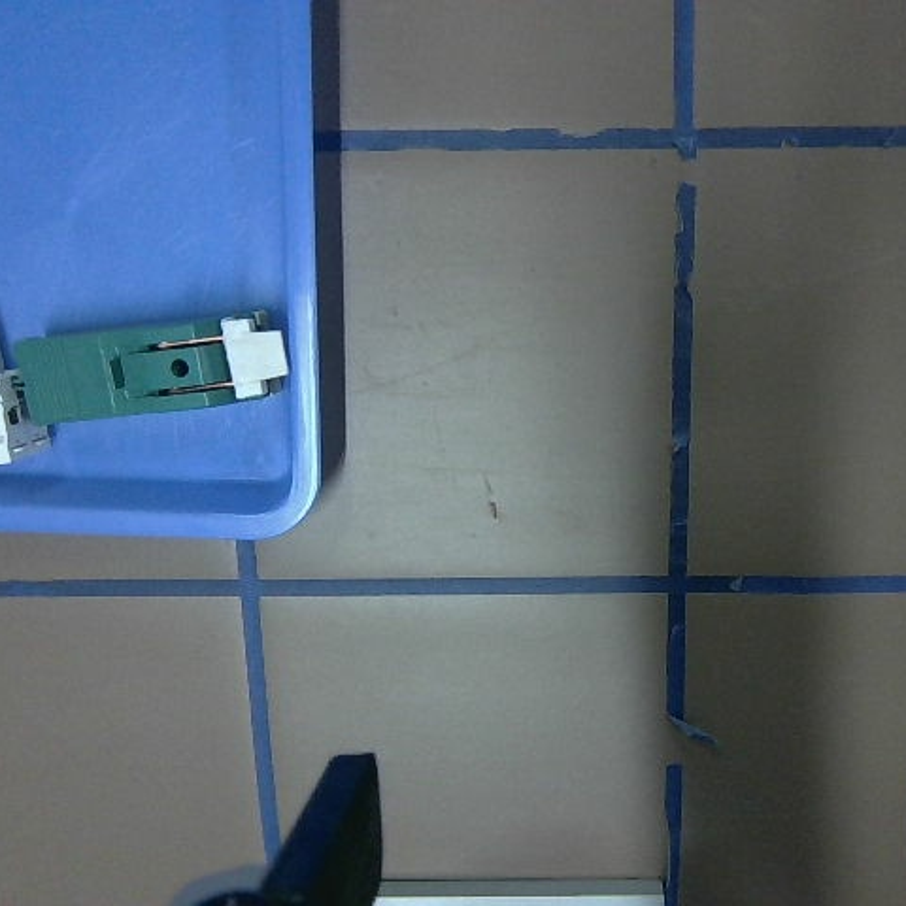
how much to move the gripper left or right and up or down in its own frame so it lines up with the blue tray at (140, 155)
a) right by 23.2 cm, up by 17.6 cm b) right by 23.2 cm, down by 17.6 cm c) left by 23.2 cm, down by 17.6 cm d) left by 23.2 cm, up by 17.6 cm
d)
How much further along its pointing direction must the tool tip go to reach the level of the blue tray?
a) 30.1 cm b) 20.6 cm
a)
